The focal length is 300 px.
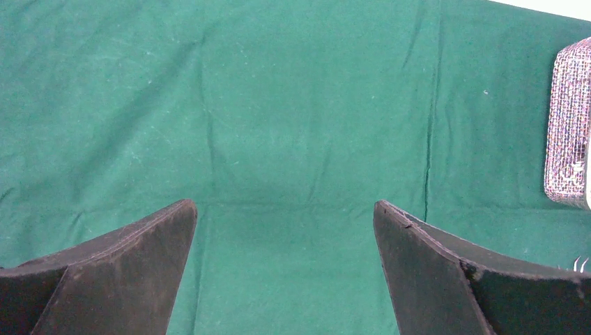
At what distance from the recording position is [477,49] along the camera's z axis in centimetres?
43.1

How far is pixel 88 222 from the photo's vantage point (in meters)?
0.35

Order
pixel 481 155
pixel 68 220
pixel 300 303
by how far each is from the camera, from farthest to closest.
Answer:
pixel 481 155 → pixel 300 303 → pixel 68 220

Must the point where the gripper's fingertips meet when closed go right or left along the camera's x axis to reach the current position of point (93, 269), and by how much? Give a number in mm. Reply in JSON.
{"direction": "left", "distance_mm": 45}

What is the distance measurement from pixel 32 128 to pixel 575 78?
0.70m

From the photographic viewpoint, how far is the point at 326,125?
1.299 ft

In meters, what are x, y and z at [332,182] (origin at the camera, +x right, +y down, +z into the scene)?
(0.052, 0.015, 0.402)

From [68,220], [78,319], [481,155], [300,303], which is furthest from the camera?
[481,155]

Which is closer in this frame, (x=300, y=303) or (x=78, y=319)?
(x=78, y=319)

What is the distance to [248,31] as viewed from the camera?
37.1cm

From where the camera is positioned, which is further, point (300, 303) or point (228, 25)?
point (300, 303)

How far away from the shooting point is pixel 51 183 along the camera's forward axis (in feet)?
1.11

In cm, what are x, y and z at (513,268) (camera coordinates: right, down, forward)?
(4.9, 2.1, 6.6)

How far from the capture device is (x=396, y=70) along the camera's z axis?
1.344ft

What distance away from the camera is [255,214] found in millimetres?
385

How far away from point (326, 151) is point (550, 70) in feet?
1.24

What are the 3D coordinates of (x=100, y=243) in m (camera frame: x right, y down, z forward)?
(-0.058, 0.022, 0.090)

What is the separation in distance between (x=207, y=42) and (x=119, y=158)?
173 millimetres

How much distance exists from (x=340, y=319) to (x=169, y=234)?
14.38 inches

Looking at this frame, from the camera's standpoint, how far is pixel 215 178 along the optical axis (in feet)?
1.23

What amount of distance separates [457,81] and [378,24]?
14.2cm

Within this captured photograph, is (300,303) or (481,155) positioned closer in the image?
(300,303)

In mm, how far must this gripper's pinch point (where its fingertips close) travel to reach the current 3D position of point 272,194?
240

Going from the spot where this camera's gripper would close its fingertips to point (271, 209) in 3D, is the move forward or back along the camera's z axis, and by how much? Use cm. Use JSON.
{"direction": "forward", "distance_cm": 23.9}

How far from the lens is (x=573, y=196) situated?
41.8 cm

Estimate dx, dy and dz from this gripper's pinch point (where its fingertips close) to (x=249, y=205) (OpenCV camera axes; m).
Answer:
(-0.051, 0.026, 0.234)

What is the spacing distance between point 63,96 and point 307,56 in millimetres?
290
